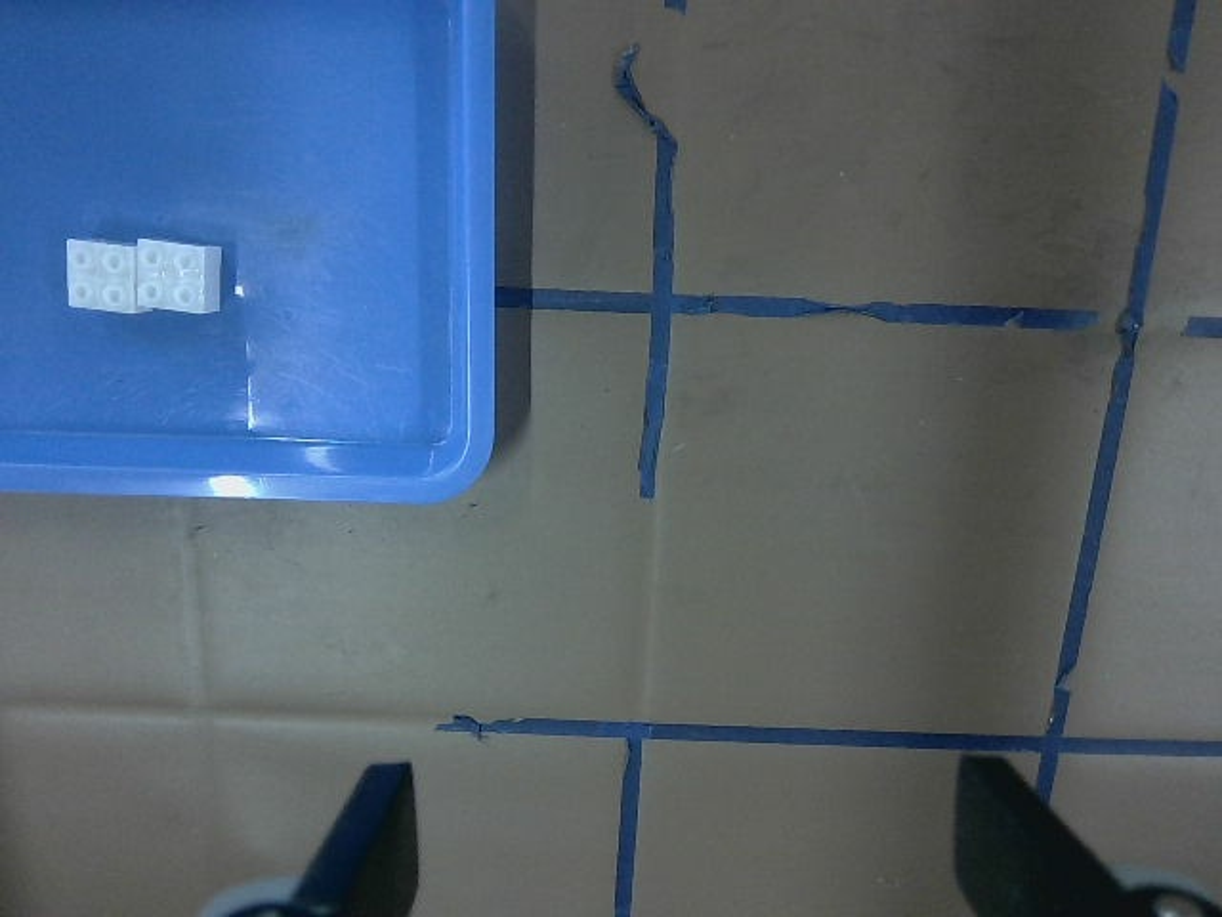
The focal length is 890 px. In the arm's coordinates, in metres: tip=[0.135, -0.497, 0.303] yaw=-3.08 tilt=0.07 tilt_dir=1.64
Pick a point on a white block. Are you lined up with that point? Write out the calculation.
White block: at (176, 276)
Spot straight below the gripper: (638, 461)
Gap right in the image ≈ -0.217 m
Gap up in the image ≈ 0.100 m
Image right, in the arm's axes = (cos(yaw), sin(yaw)) = (cos(-3.08), sin(-3.08)) = (-0.998, -0.062)
Image up, in the arm's axes = (-sin(yaw), cos(yaw)) = (0.062, -0.998)
Move = gap right · image right + gap up · image up = -0.217 · (-0.998, -0.062) + 0.100 · (0.062, -0.998) = (0.223, -0.086) m
Goal = tip + move = (0.135, -0.497) + (0.223, -0.086) = (0.358, -0.583) m
Length of the move = √(0.223² + (-0.086)²) = 0.239 m
Lined up (within 0.02 m)? 0.239 ≥ 0.02, so no
